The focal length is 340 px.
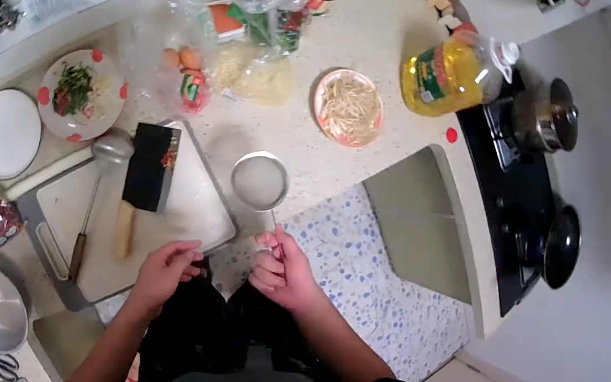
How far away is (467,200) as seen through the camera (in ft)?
3.128

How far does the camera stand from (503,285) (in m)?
1.034

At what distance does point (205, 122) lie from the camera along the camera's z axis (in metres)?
0.698

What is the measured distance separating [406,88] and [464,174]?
32.1 cm

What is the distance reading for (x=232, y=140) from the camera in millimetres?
730

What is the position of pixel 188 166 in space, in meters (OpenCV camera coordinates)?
(-0.243, -0.051, 0.681)

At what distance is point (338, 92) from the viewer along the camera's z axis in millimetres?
752

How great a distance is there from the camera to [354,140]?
801mm

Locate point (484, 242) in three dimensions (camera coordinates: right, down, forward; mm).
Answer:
(584, 172, 981)

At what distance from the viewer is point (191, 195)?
676 mm

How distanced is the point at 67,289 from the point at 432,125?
100.2 centimetres

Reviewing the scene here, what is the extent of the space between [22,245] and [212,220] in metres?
0.442

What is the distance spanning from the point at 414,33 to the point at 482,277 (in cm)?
78.5

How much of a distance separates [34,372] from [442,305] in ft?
6.930

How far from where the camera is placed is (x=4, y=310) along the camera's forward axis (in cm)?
52.7

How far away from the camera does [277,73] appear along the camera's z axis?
69.4 cm

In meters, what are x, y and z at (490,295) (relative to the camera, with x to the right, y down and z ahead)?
(0.659, 0.362, 1.017)
